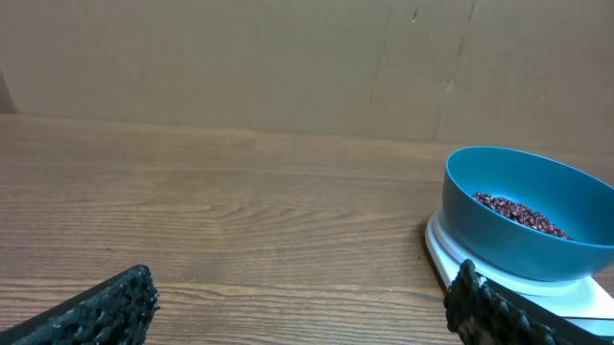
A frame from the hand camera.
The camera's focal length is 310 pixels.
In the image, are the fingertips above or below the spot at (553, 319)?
above

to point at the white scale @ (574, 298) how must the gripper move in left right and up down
9.7 inches to the right / 6.2 inches down

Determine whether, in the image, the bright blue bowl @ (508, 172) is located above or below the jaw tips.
above

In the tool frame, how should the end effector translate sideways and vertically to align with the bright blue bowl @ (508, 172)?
9.5 inches to the right / 3.6 inches down

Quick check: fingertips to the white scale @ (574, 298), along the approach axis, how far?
about 5.3 inches

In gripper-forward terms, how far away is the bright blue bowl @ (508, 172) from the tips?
about 10.4 inches

